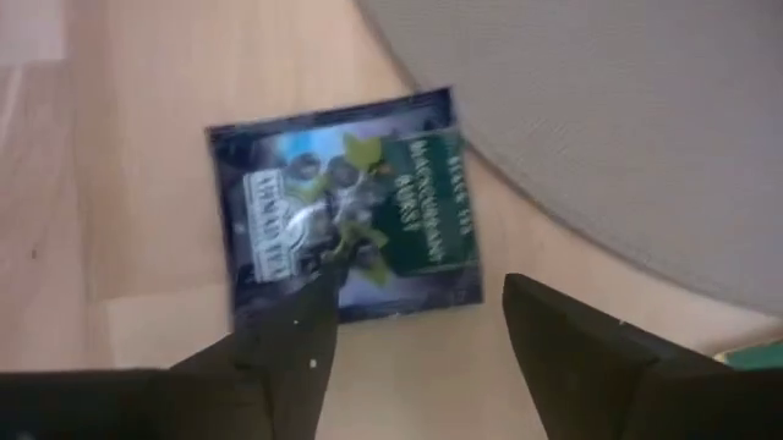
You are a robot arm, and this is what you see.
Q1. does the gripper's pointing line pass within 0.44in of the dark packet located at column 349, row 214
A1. No

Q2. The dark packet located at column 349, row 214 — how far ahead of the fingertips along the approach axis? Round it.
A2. Approx. 2cm

